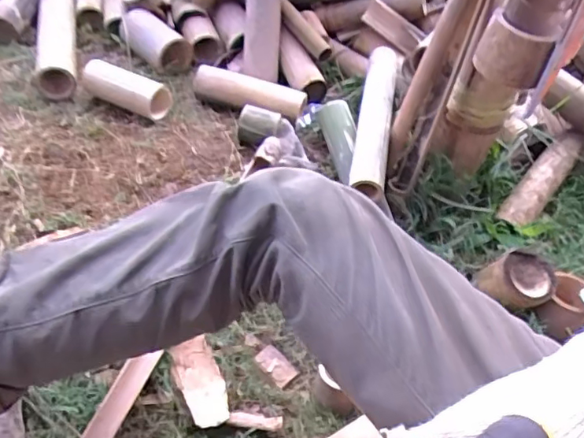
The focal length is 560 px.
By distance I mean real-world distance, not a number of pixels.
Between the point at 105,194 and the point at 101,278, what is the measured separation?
0.393 m

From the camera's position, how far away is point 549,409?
289mm

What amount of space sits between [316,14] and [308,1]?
124 mm

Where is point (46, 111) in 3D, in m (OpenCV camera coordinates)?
(-0.422, -0.185, 0.962)

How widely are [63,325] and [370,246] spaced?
26.6 cm

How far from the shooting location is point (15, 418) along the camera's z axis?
61.9cm

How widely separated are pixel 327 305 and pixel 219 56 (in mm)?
811

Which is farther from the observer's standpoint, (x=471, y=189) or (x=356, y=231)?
(x=471, y=189)

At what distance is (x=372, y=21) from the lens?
3.760 ft

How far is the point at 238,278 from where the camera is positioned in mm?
494

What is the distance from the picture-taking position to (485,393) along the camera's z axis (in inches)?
12.70

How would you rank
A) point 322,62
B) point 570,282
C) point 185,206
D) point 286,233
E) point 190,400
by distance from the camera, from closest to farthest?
point 286,233 < point 185,206 < point 190,400 < point 570,282 < point 322,62

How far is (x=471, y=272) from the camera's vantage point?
88.8 cm

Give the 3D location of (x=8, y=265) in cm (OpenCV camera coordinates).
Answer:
(-26.8, 4.3, 52.7)

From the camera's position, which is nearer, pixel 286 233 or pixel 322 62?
pixel 286 233

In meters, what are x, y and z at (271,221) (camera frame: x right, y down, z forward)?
(-0.017, 0.002, 0.481)

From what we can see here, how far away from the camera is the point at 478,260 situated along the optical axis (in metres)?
0.896

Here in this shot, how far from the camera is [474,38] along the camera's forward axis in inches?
29.67

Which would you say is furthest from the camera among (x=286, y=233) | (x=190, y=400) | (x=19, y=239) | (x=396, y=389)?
(x=19, y=239)

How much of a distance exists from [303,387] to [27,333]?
376 millimetres

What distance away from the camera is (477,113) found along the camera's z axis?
2.731 feet

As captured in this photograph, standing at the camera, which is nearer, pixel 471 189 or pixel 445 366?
pixel 445 366

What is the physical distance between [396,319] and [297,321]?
0.085 metres
